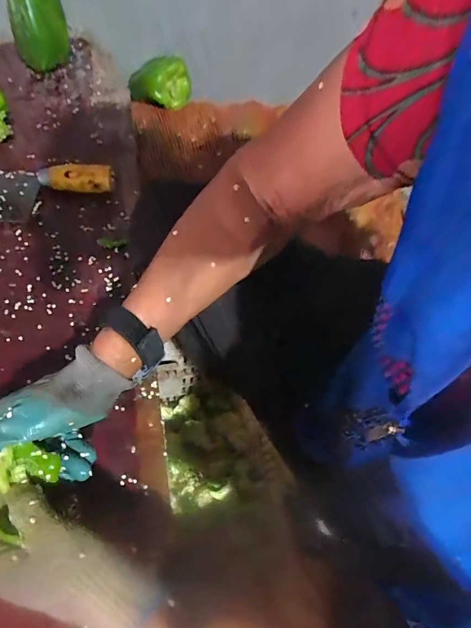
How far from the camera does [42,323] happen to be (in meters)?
0.43

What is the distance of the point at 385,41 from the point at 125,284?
1.072 ft

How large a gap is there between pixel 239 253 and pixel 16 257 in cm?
31.1

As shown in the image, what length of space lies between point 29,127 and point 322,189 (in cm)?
48.2

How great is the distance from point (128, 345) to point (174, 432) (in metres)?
0.39

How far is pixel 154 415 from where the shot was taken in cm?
40.1

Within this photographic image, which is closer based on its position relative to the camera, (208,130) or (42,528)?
(42,528)

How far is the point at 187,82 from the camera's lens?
0.77 m

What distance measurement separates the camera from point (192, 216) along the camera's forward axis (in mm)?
335

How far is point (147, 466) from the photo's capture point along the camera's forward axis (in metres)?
0.37

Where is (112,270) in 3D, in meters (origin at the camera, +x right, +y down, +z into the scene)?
(-0.163, -0.049, 0.491)

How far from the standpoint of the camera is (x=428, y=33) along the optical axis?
249 mm

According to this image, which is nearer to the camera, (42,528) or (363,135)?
(42,528)

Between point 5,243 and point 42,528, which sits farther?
point 5,243

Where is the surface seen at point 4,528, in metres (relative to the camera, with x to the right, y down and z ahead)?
(-0.167, 0.152, 0.218)

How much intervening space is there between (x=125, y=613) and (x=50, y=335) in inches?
12.65

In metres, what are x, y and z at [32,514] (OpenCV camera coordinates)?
(-0.144, 0.140, 0.219)

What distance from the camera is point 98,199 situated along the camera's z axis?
53.0 centimetres

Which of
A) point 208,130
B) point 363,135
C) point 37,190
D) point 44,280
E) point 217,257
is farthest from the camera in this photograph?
point 208,130

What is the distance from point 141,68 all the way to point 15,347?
485 millimetres

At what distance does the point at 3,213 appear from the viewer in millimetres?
496

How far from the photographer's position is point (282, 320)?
0.52m

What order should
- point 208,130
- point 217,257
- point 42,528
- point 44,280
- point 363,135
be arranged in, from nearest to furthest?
point 42,528
point 363,135
point 217,257
point 44,280
point 208,130
